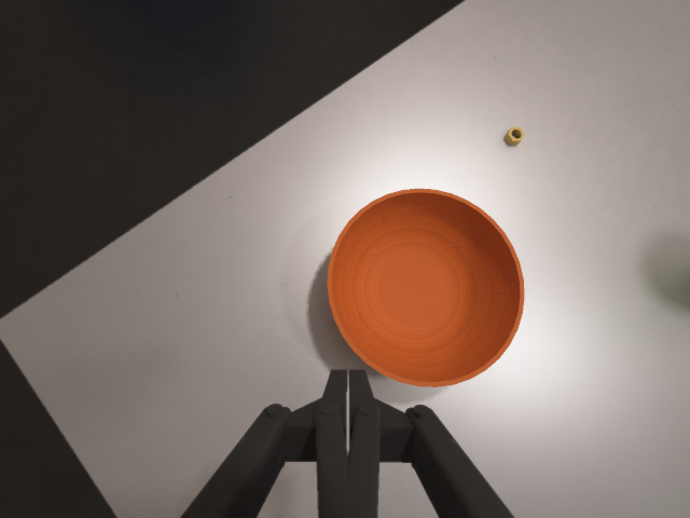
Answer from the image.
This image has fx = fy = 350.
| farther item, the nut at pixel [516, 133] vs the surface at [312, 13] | The surface at [312, 13] |
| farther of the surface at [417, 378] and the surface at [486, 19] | The surface at [486, 19] |
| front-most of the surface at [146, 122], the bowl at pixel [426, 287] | The bowl at pixel [426, 287] |
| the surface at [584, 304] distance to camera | 27.3 centimetres |
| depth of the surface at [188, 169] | 97.9 centimetres |
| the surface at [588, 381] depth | 26.0 centimetres |
